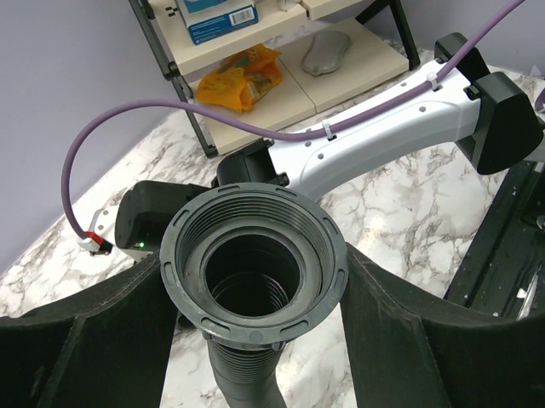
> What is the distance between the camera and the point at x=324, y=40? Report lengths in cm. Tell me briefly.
Roughly 80.0 centimetres from the viewpoint.
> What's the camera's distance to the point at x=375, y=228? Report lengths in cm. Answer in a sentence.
That's 58.1 centimetres.
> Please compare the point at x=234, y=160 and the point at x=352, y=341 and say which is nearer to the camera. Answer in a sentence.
It looks like the point at x=352, y=341 is nearer.
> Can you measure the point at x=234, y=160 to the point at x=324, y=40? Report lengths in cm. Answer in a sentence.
They're about 61.5 centimetres apart.
